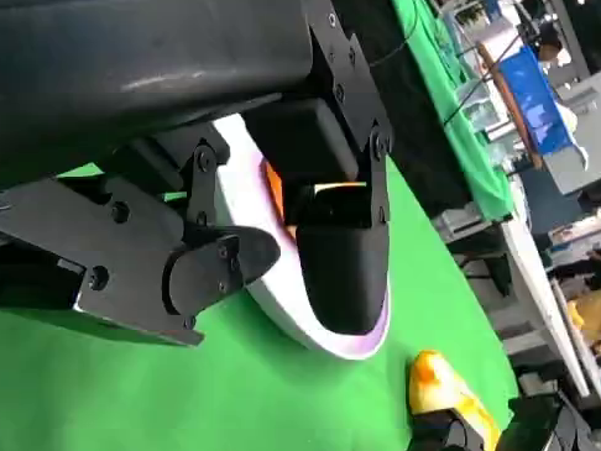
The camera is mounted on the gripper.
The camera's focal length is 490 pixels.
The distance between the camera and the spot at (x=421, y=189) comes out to 41.5 inches.
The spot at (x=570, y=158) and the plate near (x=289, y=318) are 51.7 inches apart.
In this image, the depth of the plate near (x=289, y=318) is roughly 9.7 inches.
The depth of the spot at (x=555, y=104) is 39.8 inches.
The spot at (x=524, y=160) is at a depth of 48.9 inches.
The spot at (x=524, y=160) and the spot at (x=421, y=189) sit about 15.1 inches from each other.
